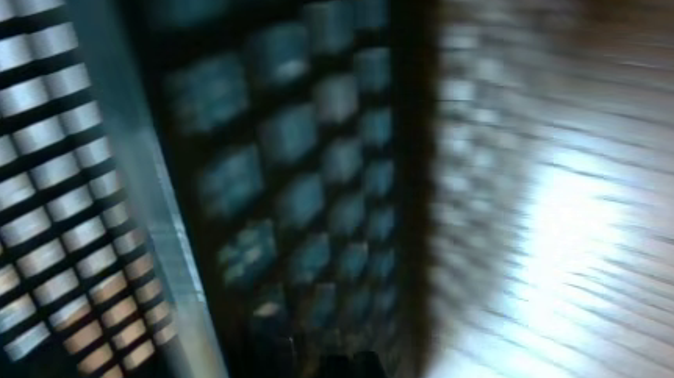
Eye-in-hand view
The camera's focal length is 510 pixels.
Pixel (x=396, y=110) has a depth from the camera of 5 inches.
The scene depth at pixel (x=424, y=224) is 6 inches.
The range from the camera to pixel (x=197, y=46) is 3 inches.
Checking pixel (x=305, y=103) against pixel (x=202, y=71), the farther from the camera turns out to be pixel (x=305, y=103).
Pixel (x=286, y=92) has a depth from the camera of 4 inches.
Pixel (x=380, y=196) lies at roughly 5 inches from the camera.
